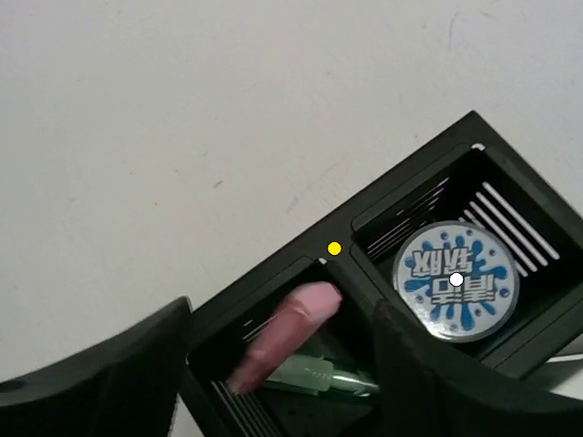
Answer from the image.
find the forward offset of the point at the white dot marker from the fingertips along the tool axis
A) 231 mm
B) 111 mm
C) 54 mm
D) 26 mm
C
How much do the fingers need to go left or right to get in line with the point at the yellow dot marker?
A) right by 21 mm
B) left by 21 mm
A
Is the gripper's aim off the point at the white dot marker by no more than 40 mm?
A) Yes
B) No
B
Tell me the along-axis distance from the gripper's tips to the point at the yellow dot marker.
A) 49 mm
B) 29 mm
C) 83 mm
A
